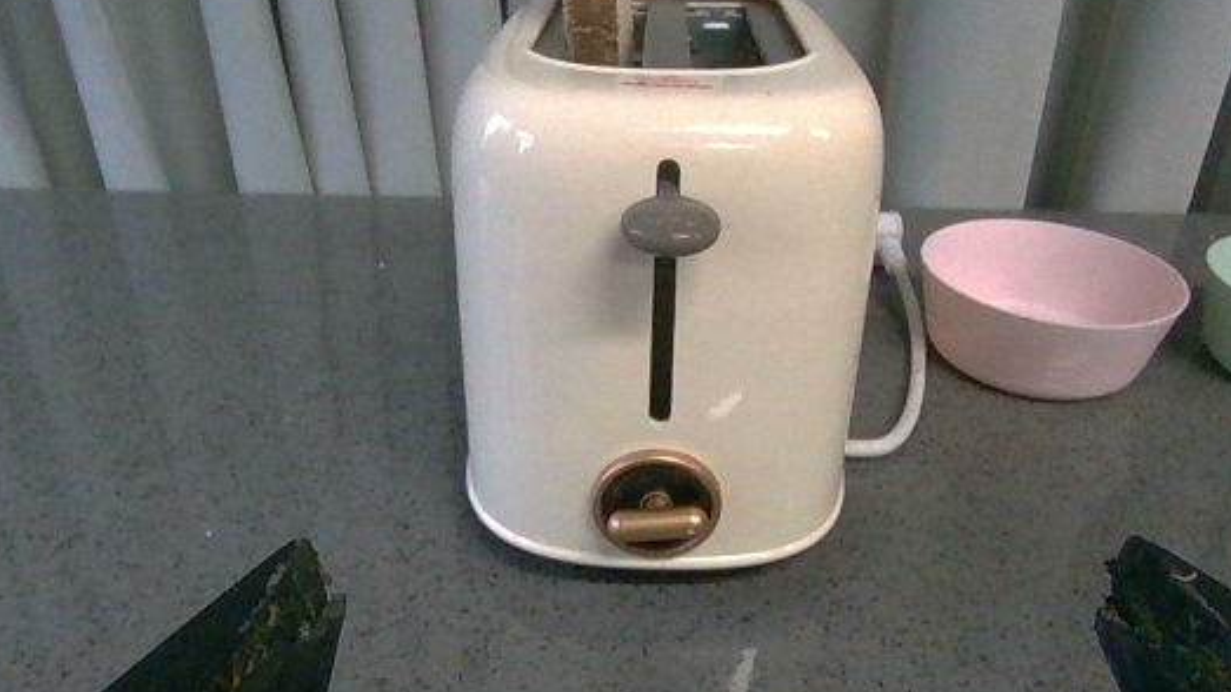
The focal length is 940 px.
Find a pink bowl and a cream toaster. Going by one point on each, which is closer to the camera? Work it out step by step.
Pink bowl: pixel (1020, 323), depth ≈ 38.6 cm
Cream toaster: pixel (669, 210), depth ≈ 21.6 cm
Compare the depths: 21.6 < 38.6
Closer: cream toaster
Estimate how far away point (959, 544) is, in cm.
32.6
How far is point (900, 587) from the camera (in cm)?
30.8
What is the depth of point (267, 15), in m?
0.56
